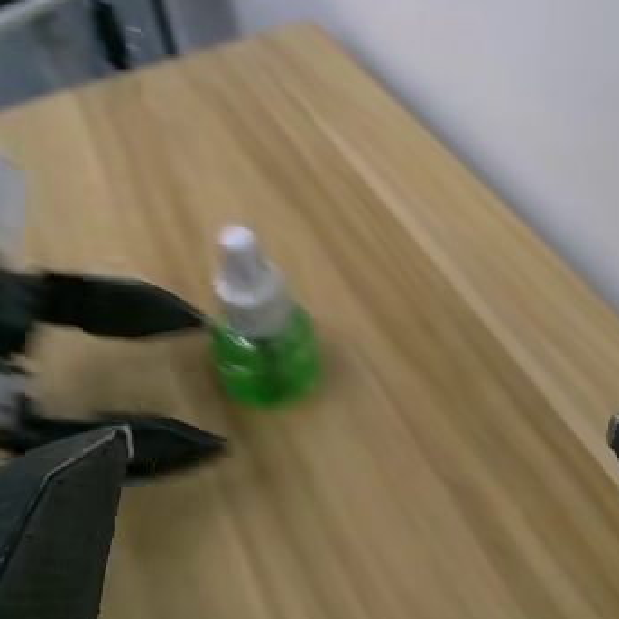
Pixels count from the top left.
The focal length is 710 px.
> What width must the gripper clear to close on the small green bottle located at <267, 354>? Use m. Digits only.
0.037
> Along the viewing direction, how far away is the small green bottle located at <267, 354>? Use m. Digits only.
0.319
